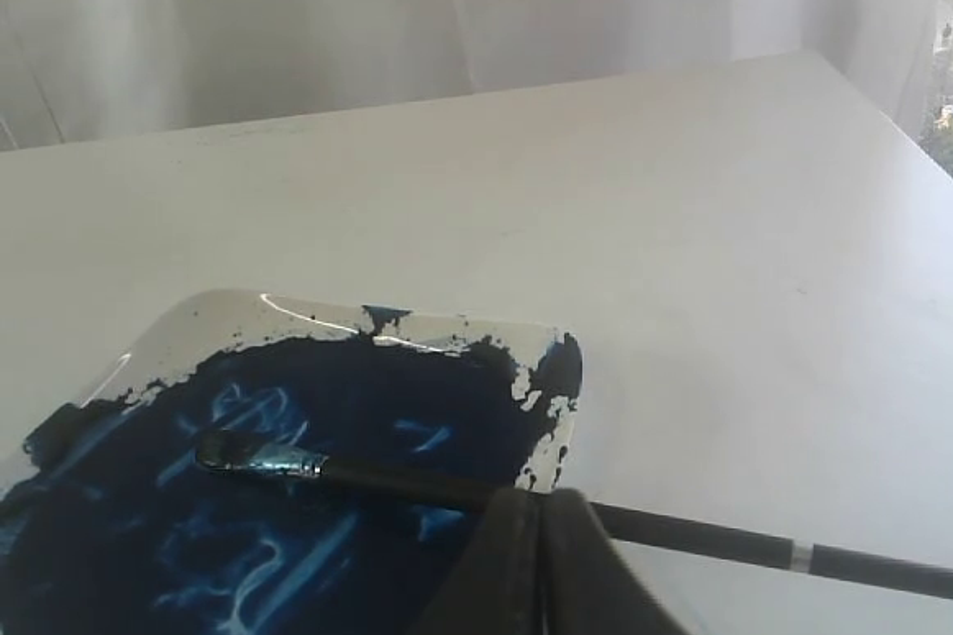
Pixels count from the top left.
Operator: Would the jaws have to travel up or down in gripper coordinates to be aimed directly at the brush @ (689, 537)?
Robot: In the gripper's frame, the vertical direction toward the brush @ (689, 537) is down.
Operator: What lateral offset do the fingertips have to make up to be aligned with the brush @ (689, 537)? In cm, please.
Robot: Roughly 6.2cm to the right for the brush @ (689, 537).
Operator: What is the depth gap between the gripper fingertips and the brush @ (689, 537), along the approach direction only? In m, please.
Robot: I'd say 0.156m.
